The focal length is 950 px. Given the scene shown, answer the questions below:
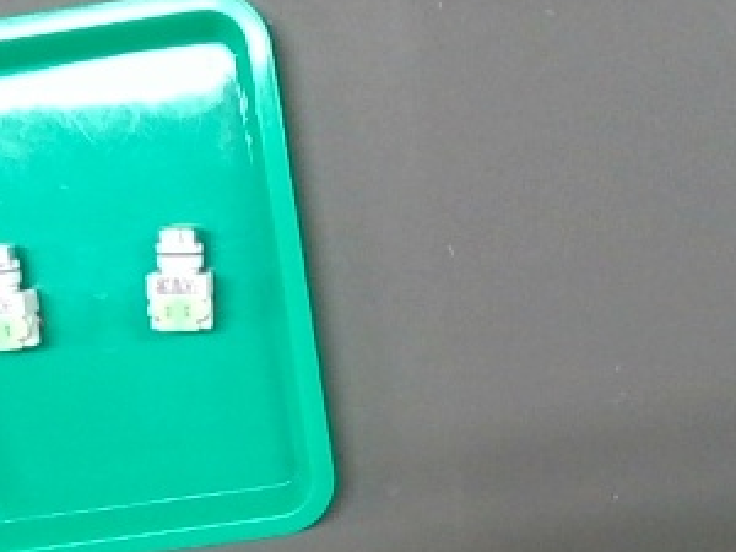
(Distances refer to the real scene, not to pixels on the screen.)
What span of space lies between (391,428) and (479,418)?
5.8 cm

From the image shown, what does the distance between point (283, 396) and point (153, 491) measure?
0.108 meters

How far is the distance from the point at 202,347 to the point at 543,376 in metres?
0.220

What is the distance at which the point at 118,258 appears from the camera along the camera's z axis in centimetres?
59.9

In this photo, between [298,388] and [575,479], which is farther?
[575,479]

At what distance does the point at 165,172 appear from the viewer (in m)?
0.596

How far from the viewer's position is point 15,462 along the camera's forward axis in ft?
1.992

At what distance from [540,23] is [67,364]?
1.186 ft

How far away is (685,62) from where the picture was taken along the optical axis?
600 millimetres

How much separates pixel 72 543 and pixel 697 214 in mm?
447

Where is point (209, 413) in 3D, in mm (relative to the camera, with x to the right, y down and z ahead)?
(-103, 90, 609)

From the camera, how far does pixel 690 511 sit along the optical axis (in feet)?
2.050

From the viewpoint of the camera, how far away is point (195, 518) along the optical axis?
0.595 m

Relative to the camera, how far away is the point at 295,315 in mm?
574

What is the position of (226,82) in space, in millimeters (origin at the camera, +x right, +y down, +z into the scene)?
(-86, -116, 592)

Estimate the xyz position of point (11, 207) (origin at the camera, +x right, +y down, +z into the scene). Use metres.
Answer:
(-0.223, -0.042, 0.594)

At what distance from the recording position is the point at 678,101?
1.975ft

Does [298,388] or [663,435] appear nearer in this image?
[298,388]

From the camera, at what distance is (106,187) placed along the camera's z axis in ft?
1.953

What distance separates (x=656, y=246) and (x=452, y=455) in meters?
0.184
